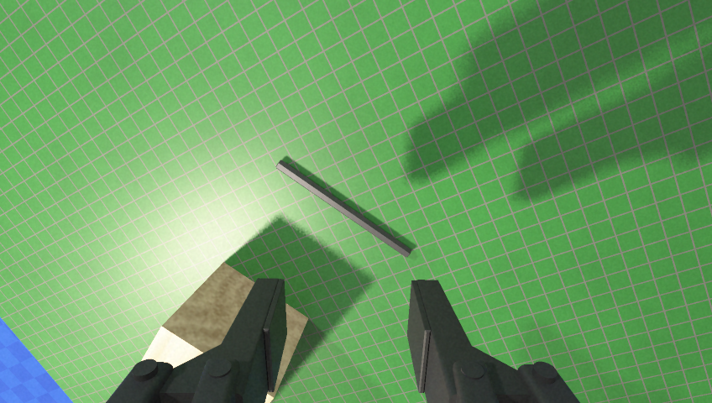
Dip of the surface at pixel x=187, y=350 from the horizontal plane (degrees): 0
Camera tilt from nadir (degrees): 22
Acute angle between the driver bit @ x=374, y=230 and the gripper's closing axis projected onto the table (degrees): 33
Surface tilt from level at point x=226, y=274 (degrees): 90
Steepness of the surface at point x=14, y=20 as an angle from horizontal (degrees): 0
